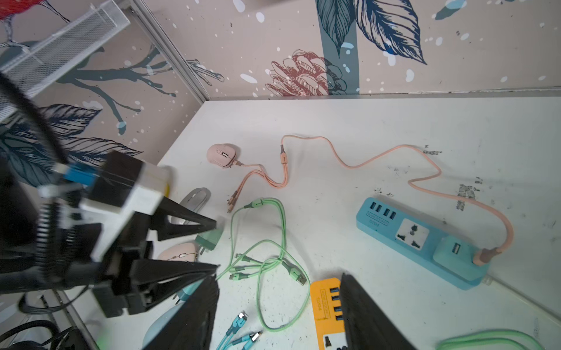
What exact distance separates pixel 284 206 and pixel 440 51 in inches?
17.37

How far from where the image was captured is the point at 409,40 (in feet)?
1.36

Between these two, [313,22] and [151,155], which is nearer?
[313,22]

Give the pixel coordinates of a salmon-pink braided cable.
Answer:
(284, 157)

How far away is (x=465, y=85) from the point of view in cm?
42.9

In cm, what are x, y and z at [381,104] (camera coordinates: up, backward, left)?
(15.3, -47.5, -24.8)

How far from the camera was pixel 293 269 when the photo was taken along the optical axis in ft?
1.13

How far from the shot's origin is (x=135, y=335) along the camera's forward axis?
0.39 meters

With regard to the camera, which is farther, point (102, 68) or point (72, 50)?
point (102, 68)

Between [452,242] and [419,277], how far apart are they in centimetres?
8.5

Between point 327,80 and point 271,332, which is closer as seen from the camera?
point 271,332

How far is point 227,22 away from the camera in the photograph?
0.56 metres

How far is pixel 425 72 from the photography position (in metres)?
0.45

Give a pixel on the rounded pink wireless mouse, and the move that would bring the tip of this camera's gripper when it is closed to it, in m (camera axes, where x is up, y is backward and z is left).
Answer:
(221, 155), offset (0.094, -0.445, 0.159)

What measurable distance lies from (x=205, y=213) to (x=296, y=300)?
0.956 feet

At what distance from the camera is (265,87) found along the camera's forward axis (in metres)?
0.68

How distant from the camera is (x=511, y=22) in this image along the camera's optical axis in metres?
0.34

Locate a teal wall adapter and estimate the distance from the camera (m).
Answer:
[454,255], 0.222 m

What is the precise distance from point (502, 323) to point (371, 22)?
1.670 ft

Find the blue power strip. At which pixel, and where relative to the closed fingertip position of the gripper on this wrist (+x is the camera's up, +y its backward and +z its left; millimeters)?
(392, 227), offset (-27, -207, -174)

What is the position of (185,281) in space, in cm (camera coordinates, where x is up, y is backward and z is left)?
(-11.2, -21.6, 10.3)
